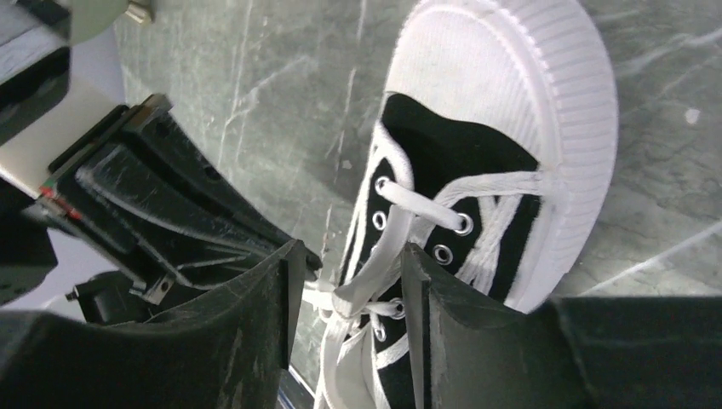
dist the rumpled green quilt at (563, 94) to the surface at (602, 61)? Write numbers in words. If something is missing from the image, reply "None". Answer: None
Where in the image can you see the shoe? If something is missing from the image, reply "None". Answer: (502, 94)
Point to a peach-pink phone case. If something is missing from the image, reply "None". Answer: None
